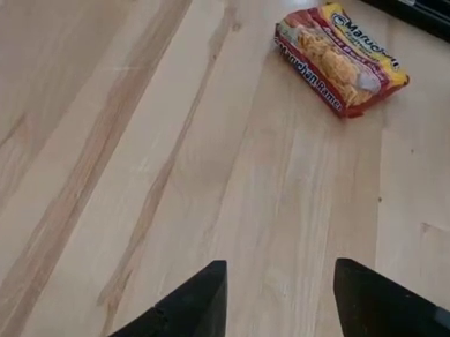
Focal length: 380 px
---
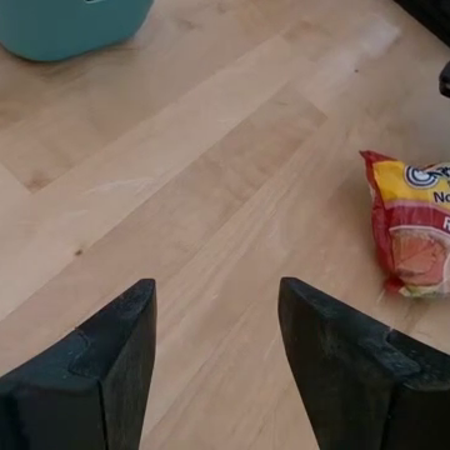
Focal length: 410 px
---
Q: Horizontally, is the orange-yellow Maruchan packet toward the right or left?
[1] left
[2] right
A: 2
